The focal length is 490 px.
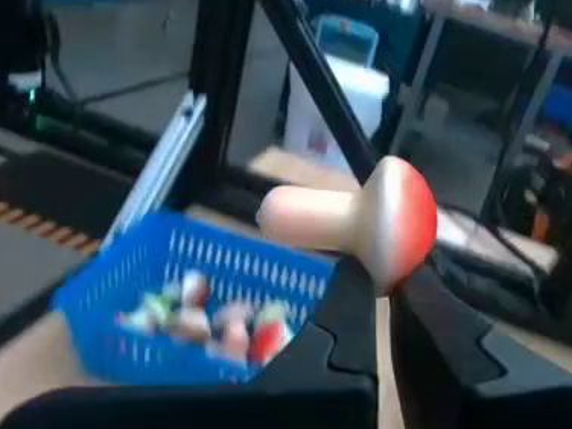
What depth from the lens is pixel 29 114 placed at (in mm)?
550

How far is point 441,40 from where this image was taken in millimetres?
2257

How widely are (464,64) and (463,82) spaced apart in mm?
121

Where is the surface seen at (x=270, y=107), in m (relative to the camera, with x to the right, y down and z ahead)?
(-0.092, -0.666, 3.063)

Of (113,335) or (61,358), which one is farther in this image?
(61,358)

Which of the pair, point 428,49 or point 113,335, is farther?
point 428,49

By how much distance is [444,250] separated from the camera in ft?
1.531

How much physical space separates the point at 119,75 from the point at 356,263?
9.890 ft

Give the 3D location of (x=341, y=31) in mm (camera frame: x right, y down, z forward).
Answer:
(270, -884, 2329)

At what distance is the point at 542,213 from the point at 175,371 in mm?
1797

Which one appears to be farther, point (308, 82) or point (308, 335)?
point (308, 82)

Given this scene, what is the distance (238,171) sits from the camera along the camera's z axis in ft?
1.709

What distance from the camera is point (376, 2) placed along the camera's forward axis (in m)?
2.285

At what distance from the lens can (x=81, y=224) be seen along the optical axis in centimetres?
184.3

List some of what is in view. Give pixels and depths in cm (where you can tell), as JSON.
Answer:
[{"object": "red cap", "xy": [403, 235]}, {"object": "blue basket", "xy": [193, 295], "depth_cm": 34.6}, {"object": "toy mushroom", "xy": [353, 221]}]

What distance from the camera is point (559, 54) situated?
2011 millimetres

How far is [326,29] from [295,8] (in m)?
2.115

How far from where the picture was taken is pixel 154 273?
14.64 inches
